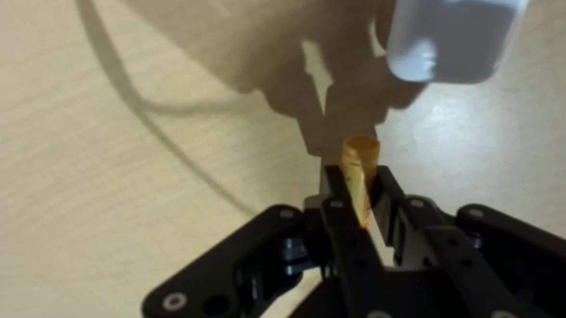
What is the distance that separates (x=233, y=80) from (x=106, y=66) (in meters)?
0.063

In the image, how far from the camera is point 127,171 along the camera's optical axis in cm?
21.8

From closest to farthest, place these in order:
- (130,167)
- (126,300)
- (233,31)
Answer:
(233,31), (130,167), (126,300)

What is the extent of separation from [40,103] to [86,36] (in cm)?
5.5

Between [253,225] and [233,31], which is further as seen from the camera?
[233,31]

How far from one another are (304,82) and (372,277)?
0.107 meters

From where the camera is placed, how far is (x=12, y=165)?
0.748ft

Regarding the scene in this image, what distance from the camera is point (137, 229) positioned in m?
0.252

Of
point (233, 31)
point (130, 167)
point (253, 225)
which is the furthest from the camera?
point (130, 167)

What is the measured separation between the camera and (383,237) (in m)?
0.152

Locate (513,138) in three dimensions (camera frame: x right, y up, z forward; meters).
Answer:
(0.112, 0.010, 0.168)

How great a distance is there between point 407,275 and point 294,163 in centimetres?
11.1

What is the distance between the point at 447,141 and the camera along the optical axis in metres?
0.175

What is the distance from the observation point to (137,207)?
23.8 centimetres

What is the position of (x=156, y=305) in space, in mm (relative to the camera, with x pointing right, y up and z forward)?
(-29, -34, 82)

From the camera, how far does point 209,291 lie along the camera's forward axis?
8.7cm

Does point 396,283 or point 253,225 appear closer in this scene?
point 396,283

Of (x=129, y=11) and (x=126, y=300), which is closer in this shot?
(x=129, y=11)

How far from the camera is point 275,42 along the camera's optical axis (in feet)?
0.517

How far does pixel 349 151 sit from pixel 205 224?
0.127 metres

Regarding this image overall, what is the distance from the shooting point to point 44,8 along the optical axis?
16.2 centimetres

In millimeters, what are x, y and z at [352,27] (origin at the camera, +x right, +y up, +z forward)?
(29, 56, 149)

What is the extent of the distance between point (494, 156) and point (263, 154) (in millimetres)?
119
